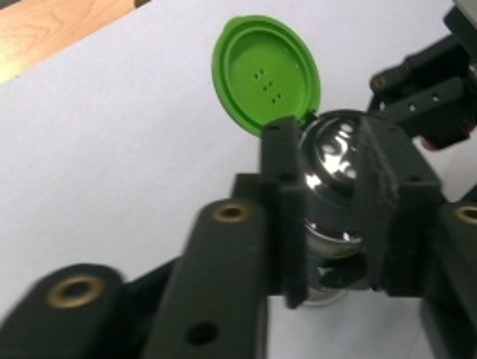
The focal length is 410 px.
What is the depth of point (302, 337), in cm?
20.2
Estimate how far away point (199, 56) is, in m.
0.303
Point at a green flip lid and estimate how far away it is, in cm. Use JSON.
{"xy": [268, 73], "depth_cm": 14.5}
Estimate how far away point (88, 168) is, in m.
0.239
